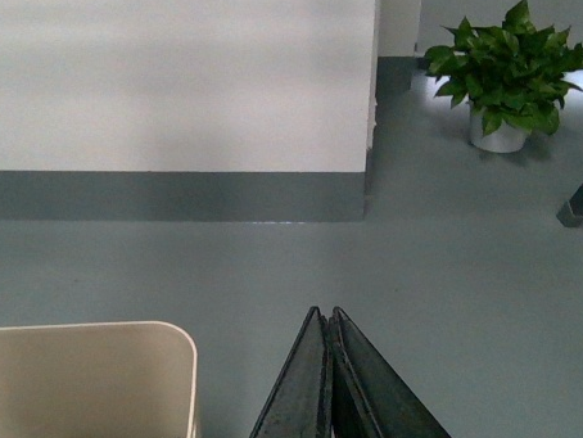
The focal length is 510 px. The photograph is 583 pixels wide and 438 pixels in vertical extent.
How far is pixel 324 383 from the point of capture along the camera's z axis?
0.078 meters

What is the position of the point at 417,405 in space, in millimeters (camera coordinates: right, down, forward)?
(18, 26, 74)

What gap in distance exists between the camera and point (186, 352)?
48.3 centimetres

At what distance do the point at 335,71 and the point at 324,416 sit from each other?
0.889 meters

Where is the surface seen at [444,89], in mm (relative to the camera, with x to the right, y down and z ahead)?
(398, -338, 1336)

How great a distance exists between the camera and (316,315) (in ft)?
0.311

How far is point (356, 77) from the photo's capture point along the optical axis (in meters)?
0.918

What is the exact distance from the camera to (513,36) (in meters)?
1.273

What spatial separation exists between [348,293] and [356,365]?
2.733 ft

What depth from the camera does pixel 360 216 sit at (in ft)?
3.545

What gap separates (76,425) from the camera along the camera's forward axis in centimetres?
56.0

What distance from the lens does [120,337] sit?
49.1 centimetres

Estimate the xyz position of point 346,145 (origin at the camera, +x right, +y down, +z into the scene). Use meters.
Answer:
(0.105, -0.142, 0.992)

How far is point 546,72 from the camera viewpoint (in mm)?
1283
